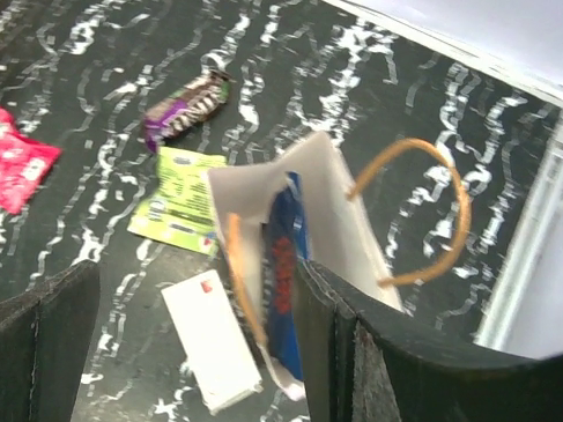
Tell me the distance from the viewpoint to the dark blue crisp bag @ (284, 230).
[1] 71 cm [2] 15 cm [3] 33 cm
[3] 33 cm
